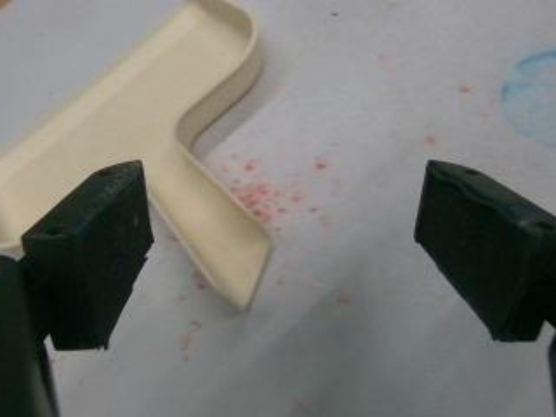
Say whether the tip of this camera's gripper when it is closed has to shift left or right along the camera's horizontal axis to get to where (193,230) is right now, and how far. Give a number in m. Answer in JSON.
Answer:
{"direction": "left", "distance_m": 0.038}

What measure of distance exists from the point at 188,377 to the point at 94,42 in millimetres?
233

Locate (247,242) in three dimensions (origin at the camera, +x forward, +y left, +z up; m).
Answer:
(0.156, 0.013, -0.014)

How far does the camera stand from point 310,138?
0.566 ft

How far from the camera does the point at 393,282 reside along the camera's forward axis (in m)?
0.135

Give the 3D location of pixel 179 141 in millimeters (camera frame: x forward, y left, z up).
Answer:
(172, 45, 31)

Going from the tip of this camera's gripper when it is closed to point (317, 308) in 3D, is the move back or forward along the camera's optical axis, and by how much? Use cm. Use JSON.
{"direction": "forward", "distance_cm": 3.0}

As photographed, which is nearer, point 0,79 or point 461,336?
point 461,336

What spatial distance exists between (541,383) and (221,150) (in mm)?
149

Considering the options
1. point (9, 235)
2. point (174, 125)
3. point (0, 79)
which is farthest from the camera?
point (0, 79)

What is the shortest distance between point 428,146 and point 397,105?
0.084 ft

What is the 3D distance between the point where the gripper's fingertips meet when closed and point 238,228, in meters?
0.057

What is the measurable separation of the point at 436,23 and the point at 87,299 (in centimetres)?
19.2

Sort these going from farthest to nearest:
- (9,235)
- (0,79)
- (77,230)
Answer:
(0,79), (9,235), (77,230)

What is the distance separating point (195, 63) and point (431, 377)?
19.4 cm

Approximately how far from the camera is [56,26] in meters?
0.279

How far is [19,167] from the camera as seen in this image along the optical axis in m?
0.214

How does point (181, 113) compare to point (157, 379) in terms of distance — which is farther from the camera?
point (181, 113)

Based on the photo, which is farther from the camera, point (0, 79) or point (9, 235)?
point (0, 79)

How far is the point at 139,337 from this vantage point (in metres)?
0.149

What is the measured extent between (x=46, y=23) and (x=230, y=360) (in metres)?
0.299

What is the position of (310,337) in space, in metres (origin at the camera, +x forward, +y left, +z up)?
(0.134, -0.011, -0.046)

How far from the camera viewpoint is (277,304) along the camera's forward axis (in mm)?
142

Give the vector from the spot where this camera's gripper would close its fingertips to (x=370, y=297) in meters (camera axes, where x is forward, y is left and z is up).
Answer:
(0.027, -0.032, -0.036)

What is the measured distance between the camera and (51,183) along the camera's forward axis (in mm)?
202

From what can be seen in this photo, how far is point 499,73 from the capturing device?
0.535 feet

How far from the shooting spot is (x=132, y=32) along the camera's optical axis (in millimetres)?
249
